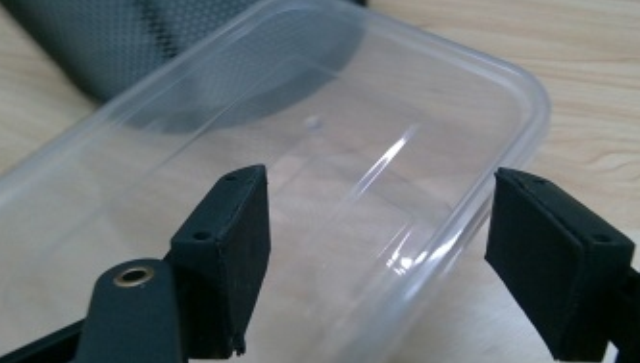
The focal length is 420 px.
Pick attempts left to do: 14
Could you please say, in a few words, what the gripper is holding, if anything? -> Nothing, its jaws are open.
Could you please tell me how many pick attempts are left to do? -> There are 14 pick attempts left to do.
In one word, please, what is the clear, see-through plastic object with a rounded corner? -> Container
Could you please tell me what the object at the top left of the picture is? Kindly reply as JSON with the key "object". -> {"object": "dark mesh basket"}
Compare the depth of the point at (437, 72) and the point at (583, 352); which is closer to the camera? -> point at (583, 352)
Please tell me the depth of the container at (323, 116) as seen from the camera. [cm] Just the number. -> 21.2
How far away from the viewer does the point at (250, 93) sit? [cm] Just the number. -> 22.5
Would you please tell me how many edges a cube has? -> A cube has 12 edges.
